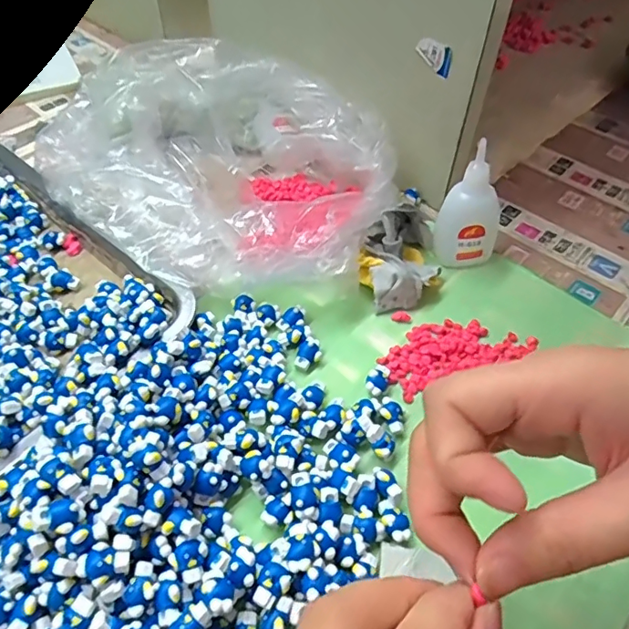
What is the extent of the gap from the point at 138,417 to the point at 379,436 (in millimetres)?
129

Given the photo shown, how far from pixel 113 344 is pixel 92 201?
4.79 inches

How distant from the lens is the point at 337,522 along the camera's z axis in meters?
0.266

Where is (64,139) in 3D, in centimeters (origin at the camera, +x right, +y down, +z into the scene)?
(-18.1, -12.6, 37.8)

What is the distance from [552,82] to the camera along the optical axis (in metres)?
0.545

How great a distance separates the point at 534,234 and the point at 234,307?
0.804ft

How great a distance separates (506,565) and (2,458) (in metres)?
0.252

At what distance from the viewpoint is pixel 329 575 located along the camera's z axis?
0.799 ft

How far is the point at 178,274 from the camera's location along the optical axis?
0.355 m

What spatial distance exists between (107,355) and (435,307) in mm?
218

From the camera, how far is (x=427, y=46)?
0.359 metres

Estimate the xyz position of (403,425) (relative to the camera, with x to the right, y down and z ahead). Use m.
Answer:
(0.052, 0.064, 0.304)

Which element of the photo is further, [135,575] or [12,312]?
[12,312]

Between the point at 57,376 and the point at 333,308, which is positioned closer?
the point at 57,376

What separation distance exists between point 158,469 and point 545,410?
7.17 inches

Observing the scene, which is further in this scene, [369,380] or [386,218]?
[386,218]

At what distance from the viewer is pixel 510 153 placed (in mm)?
464

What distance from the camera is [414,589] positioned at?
0.523 ft

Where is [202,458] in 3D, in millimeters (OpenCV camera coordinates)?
(-57, 73, 268)

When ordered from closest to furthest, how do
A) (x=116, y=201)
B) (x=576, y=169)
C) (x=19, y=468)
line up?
(x=19, y=468) → (x=116, y=201) → (x=576, y=169)

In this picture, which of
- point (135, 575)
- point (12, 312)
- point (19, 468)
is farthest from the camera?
point (12, 312)

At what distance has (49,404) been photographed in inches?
11.08

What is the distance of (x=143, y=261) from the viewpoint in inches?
14.08
